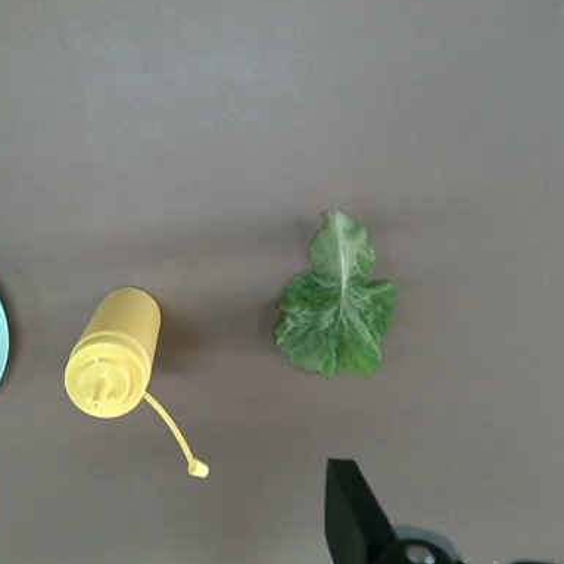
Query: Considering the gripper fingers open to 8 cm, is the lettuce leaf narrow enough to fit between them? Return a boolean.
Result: False
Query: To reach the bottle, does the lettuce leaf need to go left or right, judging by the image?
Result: Left
